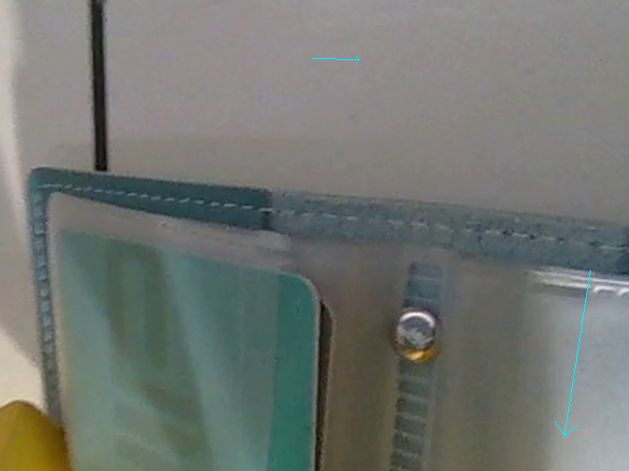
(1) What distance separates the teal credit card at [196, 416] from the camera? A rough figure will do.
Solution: Approximately 10 cm
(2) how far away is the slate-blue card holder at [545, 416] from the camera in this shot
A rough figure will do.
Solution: Approximately 8 cm
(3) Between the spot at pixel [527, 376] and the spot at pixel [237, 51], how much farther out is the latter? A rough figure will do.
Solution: Approximately 2 cm
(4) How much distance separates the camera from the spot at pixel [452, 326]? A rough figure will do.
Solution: Approximately 9 cm
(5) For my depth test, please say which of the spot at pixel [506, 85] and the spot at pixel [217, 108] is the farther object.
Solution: The spot at pixel [217, 108]
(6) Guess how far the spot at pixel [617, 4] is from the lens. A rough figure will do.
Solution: Approximately 8 cm
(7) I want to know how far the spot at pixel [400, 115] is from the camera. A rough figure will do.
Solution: Approximately 9 cm
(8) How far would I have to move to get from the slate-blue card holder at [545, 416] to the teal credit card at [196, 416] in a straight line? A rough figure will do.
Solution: Approximately 5 cm
